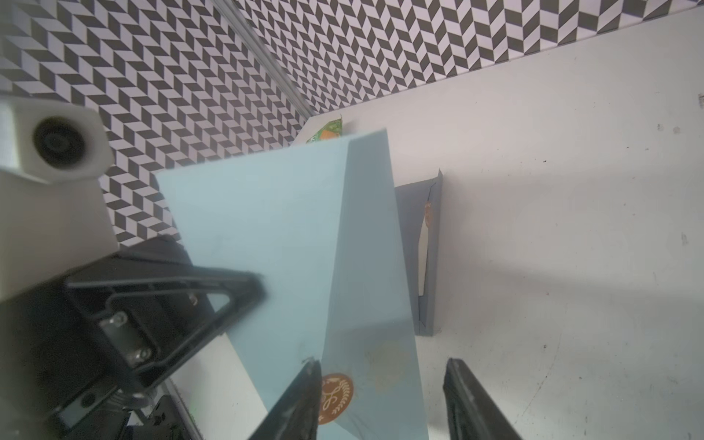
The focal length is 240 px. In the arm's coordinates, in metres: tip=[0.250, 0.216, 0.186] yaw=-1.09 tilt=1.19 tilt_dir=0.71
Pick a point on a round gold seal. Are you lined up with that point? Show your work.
Round gold seal: at (335, 395)
Going straight down, the gripper lands at: (468, 409)
Error right in the picture ≈ -0.033 m
Error up in the picture ≈ -0.004 m
Picture right, in the arm's axes = (cos(yaw), sin(yaw)) = (cos(-1.09), sin(-1.09)) = (0.462, -0.887)
Picture up, in the arm's axes = (-sin(yaw), cos(yaw)) = (0.887, 0.462)
Move = error right × picture right + error up × picture up = -0.033 × (0.462, -0.887) + (-0.004) × (0.887, 0.462) = (-0.019, 0.027) m
Target = tip + move = (0.250, 0.216) + (-0.019, 0.027) = (0.231, 0.243) m
Distance to move = √((-0.019)² + 0.027²) = 0.033 m
Lined up (within 0.02 m)? 0.033 ≥ 0.02, so no
